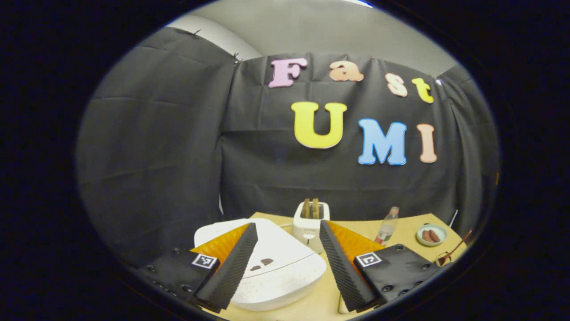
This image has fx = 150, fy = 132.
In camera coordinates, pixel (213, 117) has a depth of 35.4 in.
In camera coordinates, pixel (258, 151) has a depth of 35.1 in.
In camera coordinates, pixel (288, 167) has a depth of 33.3 in.
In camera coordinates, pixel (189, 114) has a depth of 27.5 in.
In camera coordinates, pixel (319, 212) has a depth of 21.4 in.
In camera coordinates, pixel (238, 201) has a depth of 37.9 in.
